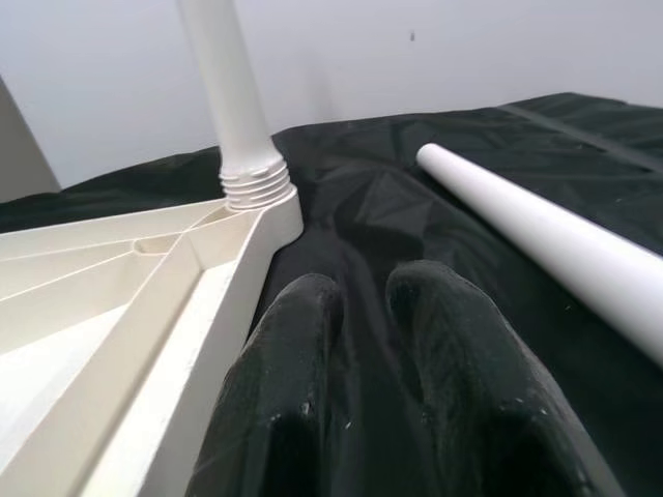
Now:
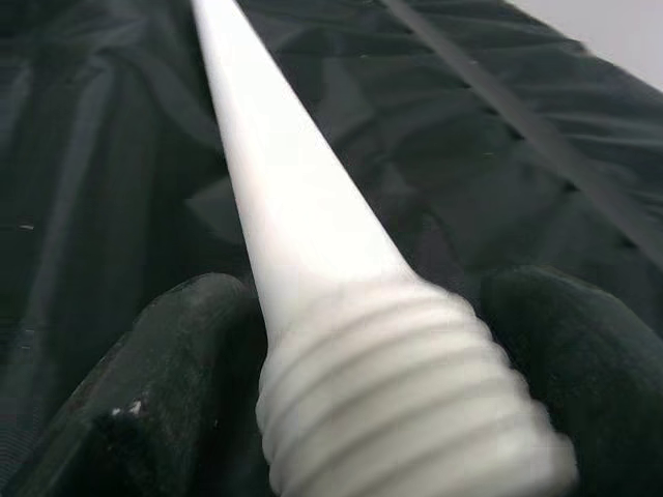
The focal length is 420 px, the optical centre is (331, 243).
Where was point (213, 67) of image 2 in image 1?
[552, 236]
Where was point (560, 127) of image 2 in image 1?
out of view
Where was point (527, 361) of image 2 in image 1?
on the gripper
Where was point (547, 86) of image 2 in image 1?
out of view
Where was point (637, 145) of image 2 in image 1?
out of view
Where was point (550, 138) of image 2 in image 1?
out of view
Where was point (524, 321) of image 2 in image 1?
on the gripper
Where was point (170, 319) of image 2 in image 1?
on the gripper
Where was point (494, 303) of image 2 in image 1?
on the gripper
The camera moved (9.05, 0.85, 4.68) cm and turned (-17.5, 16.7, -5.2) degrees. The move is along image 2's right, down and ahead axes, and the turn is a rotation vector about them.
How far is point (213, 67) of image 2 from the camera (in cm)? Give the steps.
Match in image 1: (552, 236)
Lens distortion: small
Without the rotation = (552, 236) rotated by (17.5, -16.7, 5.2) degrees = (424, 124)
Disparity in x = 424 - 213 = 211 px
Pixels from centre = 424 - 331 = 93 px
Depth = (focal length × move right - pixels from centre × move ahead) / disparity = (420 × 9.05 - 93 × 4.68) / 211 = (3801 - 435.24) / 211 = 3365.76 / 211 = 16.0 cm
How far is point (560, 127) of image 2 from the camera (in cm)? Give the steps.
Match in image 1: out of view, so can't triangulate
Depth by eye ≈ 16.4 cm
